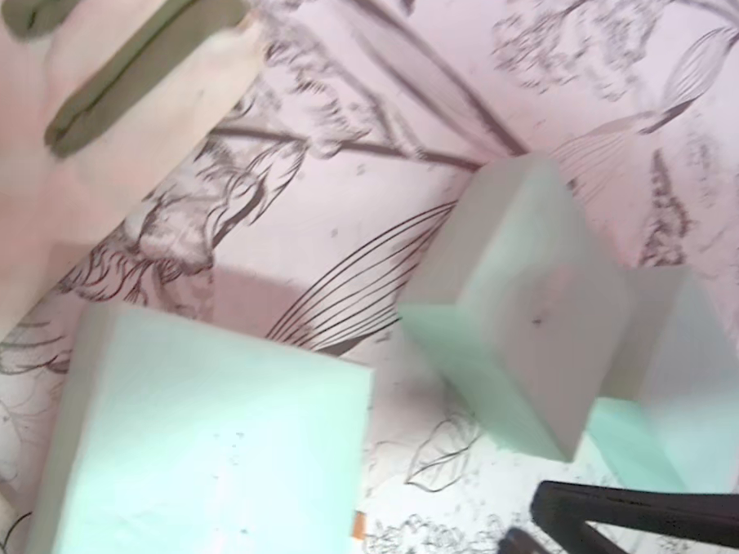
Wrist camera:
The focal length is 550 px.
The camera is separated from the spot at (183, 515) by 14.3 cm.
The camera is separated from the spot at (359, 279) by 23.5 cm.
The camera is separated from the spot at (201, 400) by 14.8 cm.
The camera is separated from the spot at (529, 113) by 32.5 cm.
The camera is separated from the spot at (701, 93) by 46.5 cm.
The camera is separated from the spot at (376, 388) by 23.8 cm.
